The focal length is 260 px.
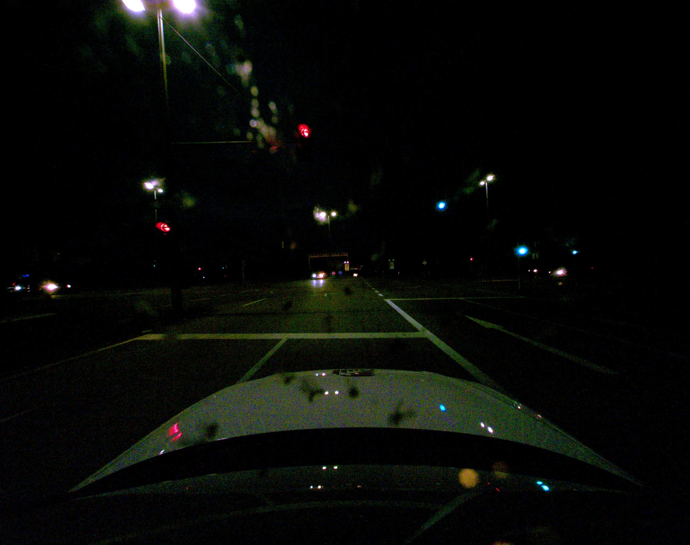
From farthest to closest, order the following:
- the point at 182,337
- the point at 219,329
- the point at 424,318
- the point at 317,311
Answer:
1. the point at 317,311
2. the point at 424,318
3. the point at 219,329
4. the point at 182,337

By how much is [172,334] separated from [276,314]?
3.49 metres

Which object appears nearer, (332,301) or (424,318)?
(424,318)

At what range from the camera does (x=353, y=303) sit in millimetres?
12057

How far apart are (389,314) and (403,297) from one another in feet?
18.3

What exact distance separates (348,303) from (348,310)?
1.97m

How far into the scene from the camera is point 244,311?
34.1 ft

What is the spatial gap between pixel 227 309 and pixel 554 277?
31748mm

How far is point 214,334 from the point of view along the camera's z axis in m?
6.44

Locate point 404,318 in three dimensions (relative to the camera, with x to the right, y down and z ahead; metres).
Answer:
(1.71, 1.48, 8.11)

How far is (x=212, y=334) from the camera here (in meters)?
6.49

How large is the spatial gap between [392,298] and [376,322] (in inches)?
267

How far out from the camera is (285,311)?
33.6 ft

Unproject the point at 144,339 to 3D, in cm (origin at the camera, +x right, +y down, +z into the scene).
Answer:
(-484, 160, 608)

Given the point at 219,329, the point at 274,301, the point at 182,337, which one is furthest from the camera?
the point at 274,301

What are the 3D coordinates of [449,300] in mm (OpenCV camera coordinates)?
(4955, 1419, 12794)

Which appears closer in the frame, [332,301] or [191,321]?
[191,321]

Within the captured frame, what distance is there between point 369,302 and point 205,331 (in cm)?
747

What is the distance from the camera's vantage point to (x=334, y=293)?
1836cm

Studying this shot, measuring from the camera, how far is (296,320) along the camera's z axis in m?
8.15

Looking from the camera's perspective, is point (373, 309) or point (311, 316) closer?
point (311, 316)

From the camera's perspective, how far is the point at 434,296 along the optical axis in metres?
14.3

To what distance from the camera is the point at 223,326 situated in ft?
24.5
